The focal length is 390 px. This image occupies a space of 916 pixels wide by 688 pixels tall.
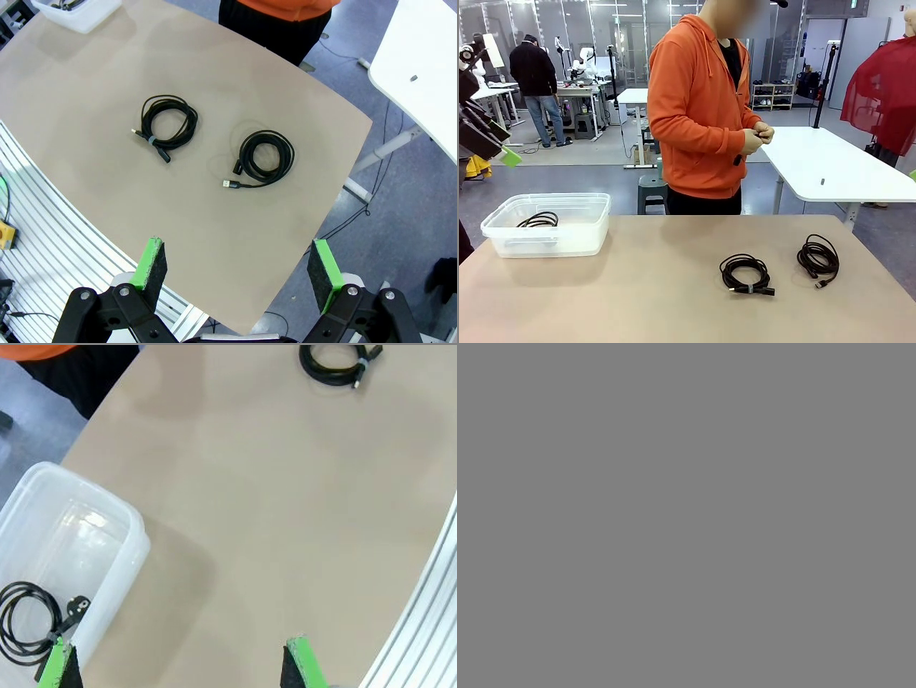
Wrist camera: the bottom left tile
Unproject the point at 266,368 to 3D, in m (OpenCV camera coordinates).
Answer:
(0.069, -0.253, 0.638)

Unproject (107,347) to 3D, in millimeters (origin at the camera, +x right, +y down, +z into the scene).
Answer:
(-275, -406, 843)

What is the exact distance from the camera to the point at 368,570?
0.526 meters

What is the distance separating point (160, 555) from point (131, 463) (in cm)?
16.4

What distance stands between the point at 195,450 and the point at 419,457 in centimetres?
35.5

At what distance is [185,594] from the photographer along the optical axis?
0.552 m

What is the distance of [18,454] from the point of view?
5.789ft

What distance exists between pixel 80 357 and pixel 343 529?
0.682m

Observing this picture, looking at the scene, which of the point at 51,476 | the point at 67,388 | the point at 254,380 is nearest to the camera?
the point at 51,476

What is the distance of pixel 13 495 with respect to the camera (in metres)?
0.511

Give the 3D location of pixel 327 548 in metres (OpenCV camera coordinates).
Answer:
(0.141, 0.042, 0.543)

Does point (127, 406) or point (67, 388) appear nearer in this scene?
point (127, 406)

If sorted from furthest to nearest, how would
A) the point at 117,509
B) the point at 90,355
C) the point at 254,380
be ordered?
1. the point at 90,355
2. the point at 254,380
3. the point at 117,509

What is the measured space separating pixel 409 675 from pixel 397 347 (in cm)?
57.3

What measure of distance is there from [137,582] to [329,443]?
1.176 ft

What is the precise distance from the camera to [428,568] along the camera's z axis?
637 mm

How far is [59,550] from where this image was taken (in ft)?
1.935

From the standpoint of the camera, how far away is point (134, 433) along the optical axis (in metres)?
0.640

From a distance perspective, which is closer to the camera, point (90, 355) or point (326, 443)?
point (326, 443)

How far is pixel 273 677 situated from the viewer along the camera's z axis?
50.3 cm

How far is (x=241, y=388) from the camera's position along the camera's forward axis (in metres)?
0.634

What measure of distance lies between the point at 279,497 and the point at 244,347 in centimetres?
28.8

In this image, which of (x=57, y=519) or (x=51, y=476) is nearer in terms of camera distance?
(x=51, y=476)
